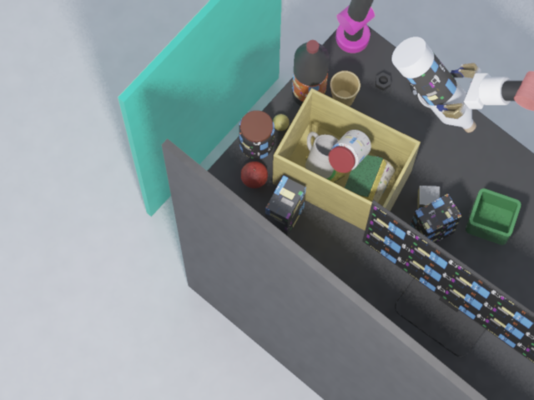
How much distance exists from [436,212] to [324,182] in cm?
28.9

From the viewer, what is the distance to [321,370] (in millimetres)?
4181

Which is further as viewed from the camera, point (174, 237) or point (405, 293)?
point (174, 237)

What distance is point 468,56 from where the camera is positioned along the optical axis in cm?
488.2

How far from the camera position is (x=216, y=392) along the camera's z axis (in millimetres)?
4543

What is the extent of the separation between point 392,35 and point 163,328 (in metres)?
1.236

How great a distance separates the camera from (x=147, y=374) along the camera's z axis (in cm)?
455.8

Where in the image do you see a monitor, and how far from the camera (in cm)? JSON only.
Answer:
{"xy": [447, 291], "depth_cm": 357.7}

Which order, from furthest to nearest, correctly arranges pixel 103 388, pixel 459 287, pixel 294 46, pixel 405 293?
pixel 294 46 → pixel 103 388 → pixel 405 293 → pixel 459 287

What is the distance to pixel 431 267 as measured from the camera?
3.499 m

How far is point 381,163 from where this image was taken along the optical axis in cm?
371.7

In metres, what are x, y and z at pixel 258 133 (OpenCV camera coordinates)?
(-0.022, -0.166, 3.720)

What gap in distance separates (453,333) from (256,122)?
2.374 feet

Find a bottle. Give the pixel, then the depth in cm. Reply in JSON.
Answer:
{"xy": [431, 79], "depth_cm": 343.6}

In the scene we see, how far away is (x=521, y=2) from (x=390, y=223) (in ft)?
5.786

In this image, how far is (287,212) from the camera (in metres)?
3.624

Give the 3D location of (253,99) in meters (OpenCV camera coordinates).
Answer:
(-0.044, -0.324, 4.771)

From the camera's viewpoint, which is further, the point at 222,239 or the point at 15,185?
the point at 15,185

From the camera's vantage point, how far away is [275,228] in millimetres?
3325
